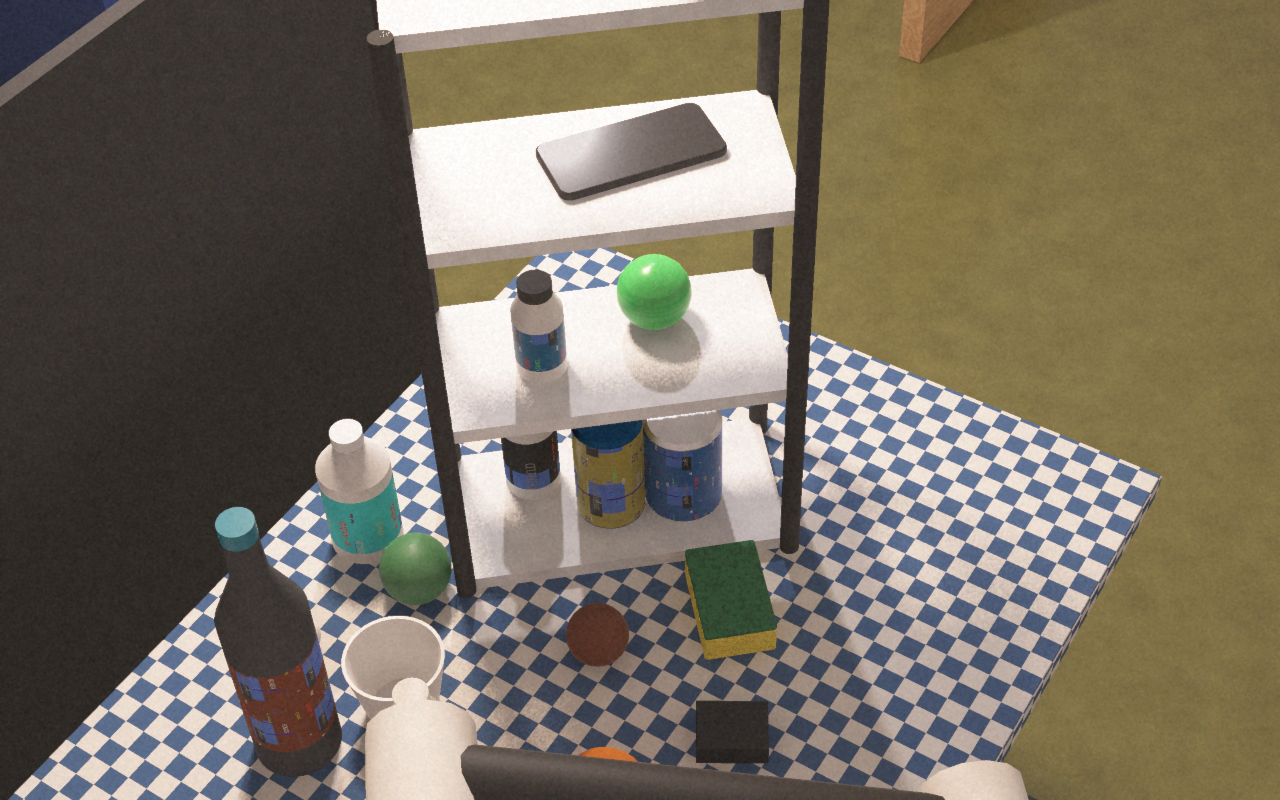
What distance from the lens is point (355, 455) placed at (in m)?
1.683

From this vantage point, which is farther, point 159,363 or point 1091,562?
point 159,363

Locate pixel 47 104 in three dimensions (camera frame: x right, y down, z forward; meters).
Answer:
(-0.519, -0.259, 1.631)

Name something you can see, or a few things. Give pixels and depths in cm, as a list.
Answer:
- ball [654, 292]: 161.0 cm

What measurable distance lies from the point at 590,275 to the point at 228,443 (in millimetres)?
446

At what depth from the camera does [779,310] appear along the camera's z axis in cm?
290.1

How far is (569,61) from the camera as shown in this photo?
335.2cm

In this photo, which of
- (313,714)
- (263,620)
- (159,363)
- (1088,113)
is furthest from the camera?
(1088,113)

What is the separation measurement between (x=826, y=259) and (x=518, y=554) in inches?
53.06

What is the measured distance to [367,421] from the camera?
2311 mm

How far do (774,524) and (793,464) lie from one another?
0.385 feet

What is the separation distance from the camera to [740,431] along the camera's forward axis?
1847 millimetres

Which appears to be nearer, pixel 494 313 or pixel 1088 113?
pixel 494 313

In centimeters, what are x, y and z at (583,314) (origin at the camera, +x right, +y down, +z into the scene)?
(-5.1, -7.7, 167.4)

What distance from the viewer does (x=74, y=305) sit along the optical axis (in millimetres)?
1762

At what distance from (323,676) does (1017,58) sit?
2.170 metres

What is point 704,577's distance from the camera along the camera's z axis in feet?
5.567

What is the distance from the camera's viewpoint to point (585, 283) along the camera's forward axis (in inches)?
79.54
